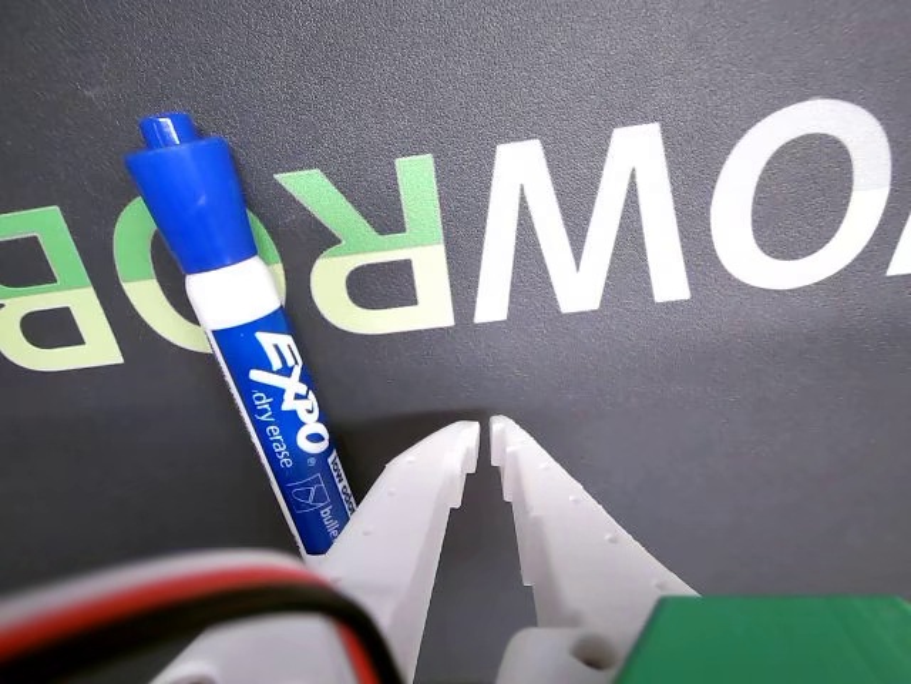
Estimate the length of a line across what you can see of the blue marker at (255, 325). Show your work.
True size ≈ 1.6 cm
Edge pixels: (213, 345), (285, 312)
Apparent size = sqrt((285 - 213)^2 + (345 - 312)^2) = 79 px
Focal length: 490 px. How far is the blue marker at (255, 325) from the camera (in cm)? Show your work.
Distance from the camera = focal length * true size / apparent size = 490 * 1.6 / 79 = 9.9 cm
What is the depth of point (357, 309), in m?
0.118
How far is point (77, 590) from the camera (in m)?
0.158
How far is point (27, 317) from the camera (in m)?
0.120
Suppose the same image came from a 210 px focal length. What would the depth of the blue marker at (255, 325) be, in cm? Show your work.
Distance from the camera = focal length * true size / apparent size = 210 * 1.6 / 79 = 4.3 cm
